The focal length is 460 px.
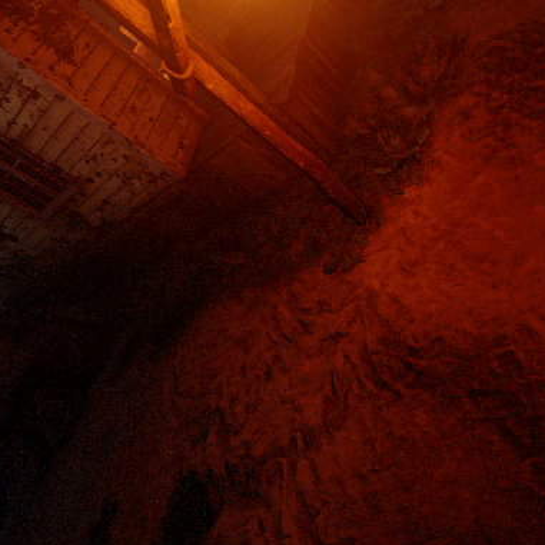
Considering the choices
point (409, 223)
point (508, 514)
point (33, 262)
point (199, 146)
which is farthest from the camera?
point (33, 262)

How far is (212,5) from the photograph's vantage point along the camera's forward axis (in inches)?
311

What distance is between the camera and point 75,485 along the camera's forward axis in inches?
248

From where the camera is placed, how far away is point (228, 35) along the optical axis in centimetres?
792

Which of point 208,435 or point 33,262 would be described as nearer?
point 208,435

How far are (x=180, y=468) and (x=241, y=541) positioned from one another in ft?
4.15

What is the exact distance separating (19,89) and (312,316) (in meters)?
4.33

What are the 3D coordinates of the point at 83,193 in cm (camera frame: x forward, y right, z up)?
(680, -270, 117)

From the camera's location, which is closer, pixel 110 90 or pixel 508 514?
pixel 508 514

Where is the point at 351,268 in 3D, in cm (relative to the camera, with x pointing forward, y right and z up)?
(424, 75, 6)

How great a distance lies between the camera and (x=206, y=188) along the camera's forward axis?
626cm

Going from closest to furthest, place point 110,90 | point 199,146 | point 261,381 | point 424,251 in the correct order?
point 424,251, point 261,381, point 110,90, point 199,146

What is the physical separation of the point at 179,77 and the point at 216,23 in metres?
5.46

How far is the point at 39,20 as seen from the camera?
544 cm

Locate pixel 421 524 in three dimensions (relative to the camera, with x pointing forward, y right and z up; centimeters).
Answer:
(267, 86, -143)

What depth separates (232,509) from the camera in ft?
12.9

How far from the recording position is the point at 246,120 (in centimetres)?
363

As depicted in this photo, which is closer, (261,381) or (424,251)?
(424,251)

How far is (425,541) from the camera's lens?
8.54ft

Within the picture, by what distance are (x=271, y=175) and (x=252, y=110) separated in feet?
7.21

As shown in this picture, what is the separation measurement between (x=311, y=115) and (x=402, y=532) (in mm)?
4276

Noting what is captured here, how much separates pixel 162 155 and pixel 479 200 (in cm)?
413

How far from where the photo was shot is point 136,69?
6.23m
